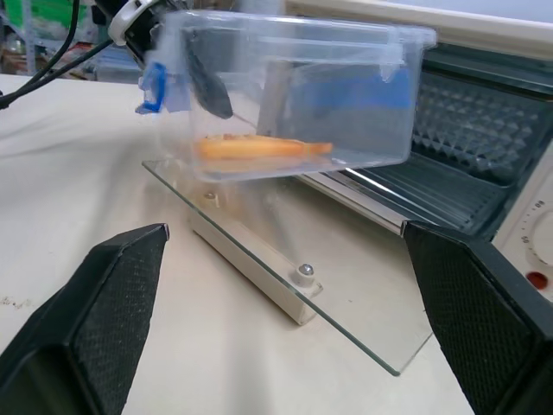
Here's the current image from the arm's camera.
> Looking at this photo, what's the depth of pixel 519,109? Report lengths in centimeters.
33.2
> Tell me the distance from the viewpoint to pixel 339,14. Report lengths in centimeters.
29.5
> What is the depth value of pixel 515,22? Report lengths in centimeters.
22.0
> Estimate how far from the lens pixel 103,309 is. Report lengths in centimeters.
6.3
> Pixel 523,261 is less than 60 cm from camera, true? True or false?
True
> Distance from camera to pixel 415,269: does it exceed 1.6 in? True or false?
True
